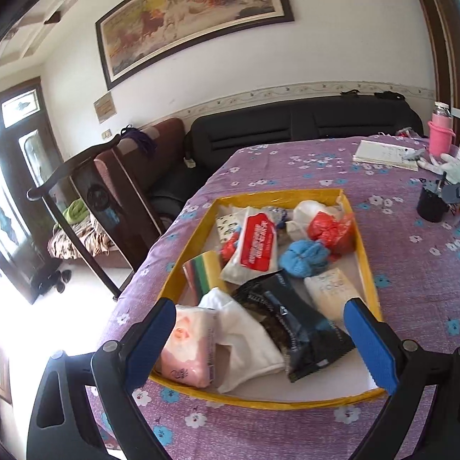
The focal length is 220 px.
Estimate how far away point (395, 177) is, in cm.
42.9
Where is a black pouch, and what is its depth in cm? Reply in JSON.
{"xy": [296, 325], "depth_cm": 17.6}
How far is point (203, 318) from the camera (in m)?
0.18
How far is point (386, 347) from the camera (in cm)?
6.5
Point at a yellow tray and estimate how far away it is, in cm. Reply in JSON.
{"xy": [364, 268], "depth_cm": 22.0}
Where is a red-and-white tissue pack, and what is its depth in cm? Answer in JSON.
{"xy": [256, 243], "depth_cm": 27.5}
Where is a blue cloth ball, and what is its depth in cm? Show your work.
Pixel: (305, 258)
Endpoints: (280, 255), (328, 262)
Span in pixels = √((328 − 280)² + (262 − 255)²) = 49 px
Physical span ≈ 6.0 cm
Distance = focal length × physical span / span in pixels = 220 × 6.0 / 49 = 26.9 cm
